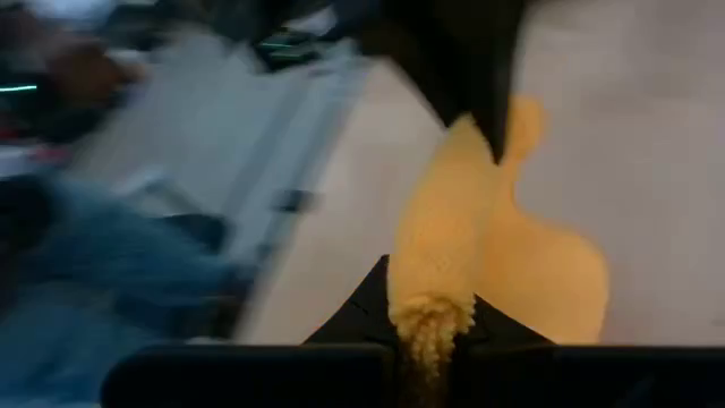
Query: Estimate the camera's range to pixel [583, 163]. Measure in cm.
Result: 27.9
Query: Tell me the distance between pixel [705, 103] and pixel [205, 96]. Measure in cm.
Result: 361.7
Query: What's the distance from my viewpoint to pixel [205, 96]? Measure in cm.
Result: 332.6
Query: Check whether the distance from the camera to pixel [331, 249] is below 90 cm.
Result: Yep.
